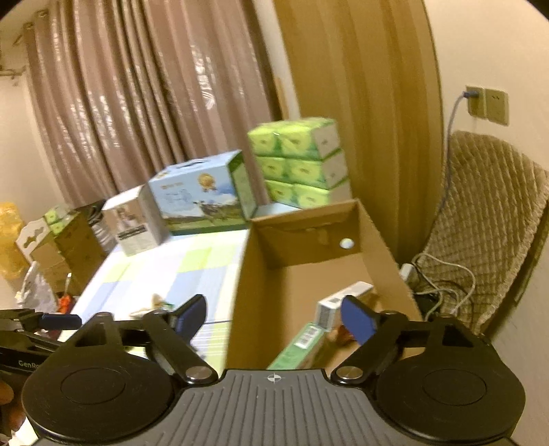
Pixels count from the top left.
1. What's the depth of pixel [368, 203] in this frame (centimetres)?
84.7 centimetres
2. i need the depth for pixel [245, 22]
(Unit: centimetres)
108.8 centimetres
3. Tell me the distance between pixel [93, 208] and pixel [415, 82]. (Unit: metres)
1.938 metres
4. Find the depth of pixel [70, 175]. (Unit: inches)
61.9 inches
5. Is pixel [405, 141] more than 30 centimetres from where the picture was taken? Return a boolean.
True
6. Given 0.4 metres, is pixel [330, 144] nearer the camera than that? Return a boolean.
False
